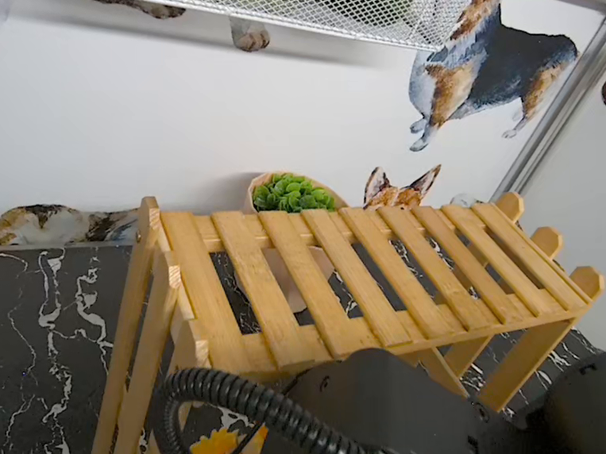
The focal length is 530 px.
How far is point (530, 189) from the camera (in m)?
0.96
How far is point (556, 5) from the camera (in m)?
0.76
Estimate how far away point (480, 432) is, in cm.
19.1
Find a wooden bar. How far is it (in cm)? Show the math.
Position in the image: (340, 252)
Edge pixels: (317, 209), (399, 344)
Apparent size = sqrt((399 - 317)^2 + (344 - 209)^2) = 158 px
True size: about 9.3 cm
Depth = focal length * true size / apparent size = 530 * 9.3 / 158 = 31.2 cm
